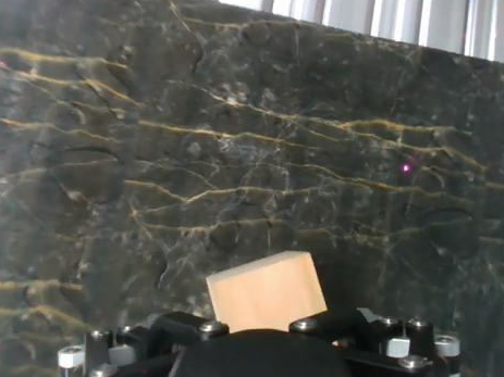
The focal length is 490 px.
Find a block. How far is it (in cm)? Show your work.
Location: (266, 291)
Edge pixels: (216, 313), (318, 280)
Apparent size = √((318 - 216)² + (313 - 280)²) = 107 px
True size ≈ 6.0 cm
Distance from the camera = focal length × true size / apparent size = 490 × 6.0 / 107 = 27.5 cm
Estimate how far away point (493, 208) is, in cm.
37.6
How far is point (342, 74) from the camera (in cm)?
36.8
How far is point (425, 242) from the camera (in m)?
0.361
